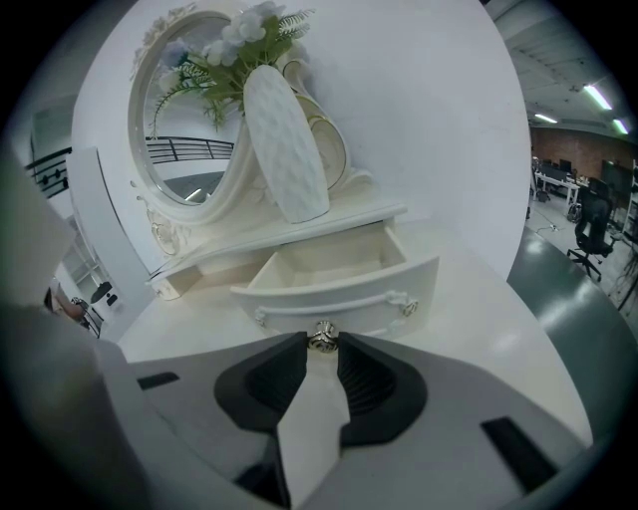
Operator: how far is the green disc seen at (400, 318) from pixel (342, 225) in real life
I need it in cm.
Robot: I can't see the green disc here.
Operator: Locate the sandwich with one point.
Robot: I don't see any sandwich in this image.
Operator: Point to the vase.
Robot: (283, 148)
